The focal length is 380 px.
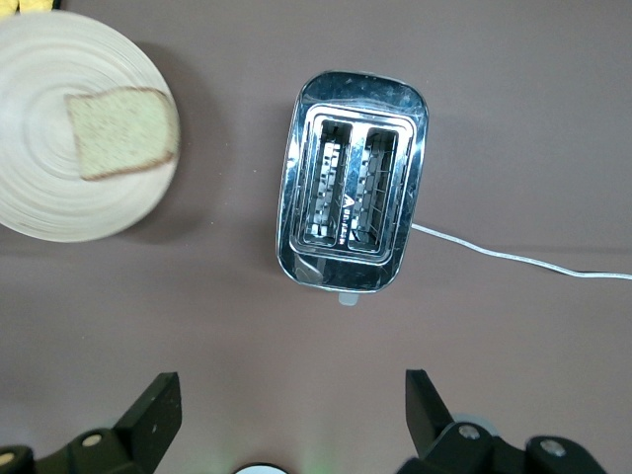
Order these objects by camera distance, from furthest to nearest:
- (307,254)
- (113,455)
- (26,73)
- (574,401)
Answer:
(574,401)
(26,73)
(307,254)
(113,455)

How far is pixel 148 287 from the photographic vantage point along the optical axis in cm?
63.9

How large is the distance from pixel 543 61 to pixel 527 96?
0.054 meters

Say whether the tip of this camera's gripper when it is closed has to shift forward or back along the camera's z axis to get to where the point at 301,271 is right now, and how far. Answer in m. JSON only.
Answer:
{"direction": "forward", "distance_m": 0.285}

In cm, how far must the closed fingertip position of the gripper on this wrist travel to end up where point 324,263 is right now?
28.4

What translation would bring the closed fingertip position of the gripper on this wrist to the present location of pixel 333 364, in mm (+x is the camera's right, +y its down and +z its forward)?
(37, 159, 497)

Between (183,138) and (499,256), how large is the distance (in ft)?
1.785

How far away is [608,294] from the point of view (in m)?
0.636

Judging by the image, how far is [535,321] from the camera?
2.117ft

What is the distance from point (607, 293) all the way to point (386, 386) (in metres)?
0.404

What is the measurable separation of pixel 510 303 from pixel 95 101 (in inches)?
28.71

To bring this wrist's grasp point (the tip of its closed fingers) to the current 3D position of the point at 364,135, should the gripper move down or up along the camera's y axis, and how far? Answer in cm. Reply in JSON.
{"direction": "up", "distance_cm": 17.5}

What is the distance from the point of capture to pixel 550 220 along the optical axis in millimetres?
616

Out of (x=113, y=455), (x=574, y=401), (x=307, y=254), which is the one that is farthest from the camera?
(x=574, y=401)

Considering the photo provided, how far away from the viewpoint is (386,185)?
0.454m

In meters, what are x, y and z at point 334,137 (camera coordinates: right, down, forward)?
(0.022, -0.138, 0.525)

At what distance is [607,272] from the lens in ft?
2.066

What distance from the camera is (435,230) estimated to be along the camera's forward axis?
62.0cm

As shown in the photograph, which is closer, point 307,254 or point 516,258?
point 307,254

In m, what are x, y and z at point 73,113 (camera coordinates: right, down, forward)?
(-0.367, -0.188, 0.567)

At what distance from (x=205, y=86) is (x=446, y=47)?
371 mm

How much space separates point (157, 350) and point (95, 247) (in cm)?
20.2

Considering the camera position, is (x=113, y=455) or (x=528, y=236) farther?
(x=528, y=236)

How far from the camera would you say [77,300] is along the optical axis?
0.643 metres

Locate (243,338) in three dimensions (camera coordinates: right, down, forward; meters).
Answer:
(-0.128, 0.170, 0.653)

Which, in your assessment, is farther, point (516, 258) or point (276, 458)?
point (276, 458)

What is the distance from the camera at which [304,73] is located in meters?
0.581
